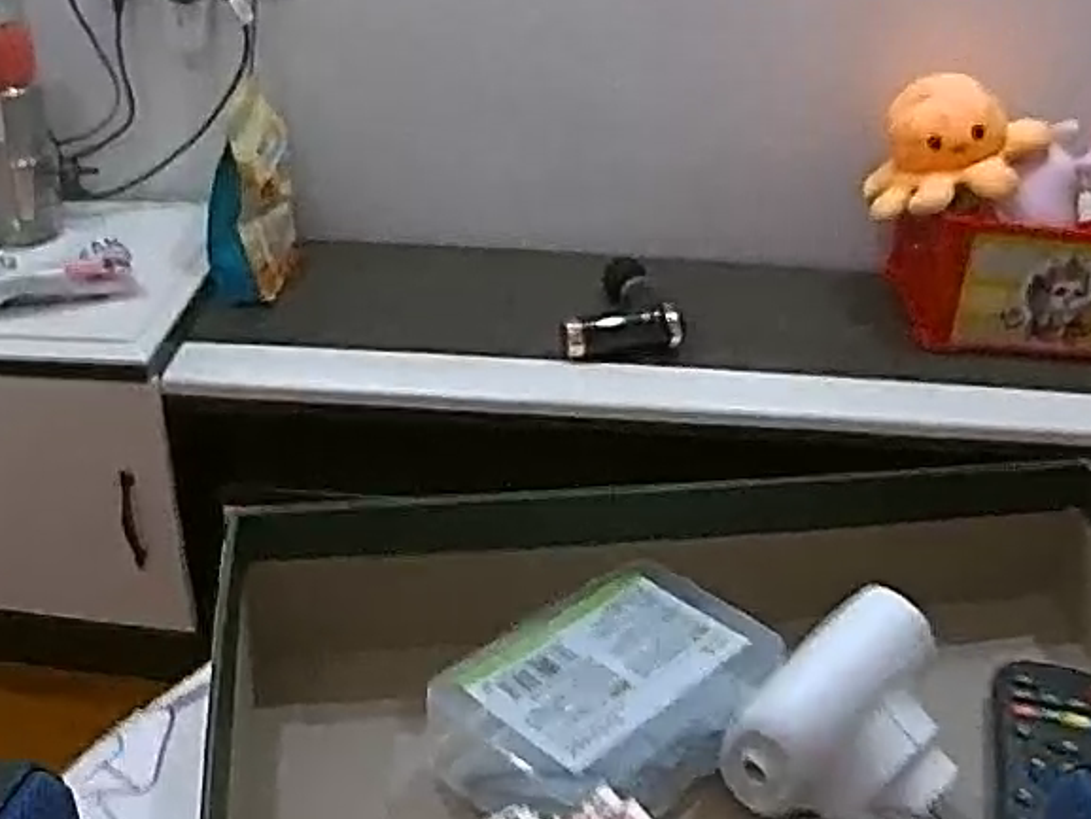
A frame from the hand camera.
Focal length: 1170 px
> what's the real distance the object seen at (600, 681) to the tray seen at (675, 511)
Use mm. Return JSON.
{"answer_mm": 65}
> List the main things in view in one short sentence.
There is an orange plush toy, a red container, a colourful bag, a black cylindrical object, a bottle, some cables, a cabinet, and an open box holding a clear plastic case, a white cylindrical device and a remote control.
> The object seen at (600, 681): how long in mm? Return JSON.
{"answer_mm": 98}
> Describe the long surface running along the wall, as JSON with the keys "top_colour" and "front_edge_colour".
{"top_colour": "dark grey", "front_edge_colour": "white"}
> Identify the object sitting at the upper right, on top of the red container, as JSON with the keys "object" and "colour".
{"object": "octopus plush toy", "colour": "orange"}
